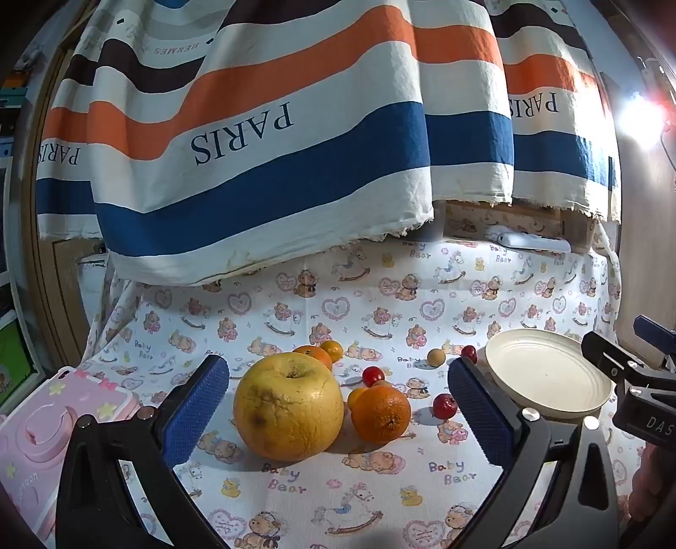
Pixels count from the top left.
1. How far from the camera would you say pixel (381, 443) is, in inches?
7in.
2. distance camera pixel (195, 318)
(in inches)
13in.
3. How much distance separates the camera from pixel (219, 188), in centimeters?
26cm.
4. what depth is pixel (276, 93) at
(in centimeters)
23cm.
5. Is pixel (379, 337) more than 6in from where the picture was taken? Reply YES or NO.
YES.
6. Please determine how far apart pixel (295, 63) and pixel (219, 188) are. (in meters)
0.17m.
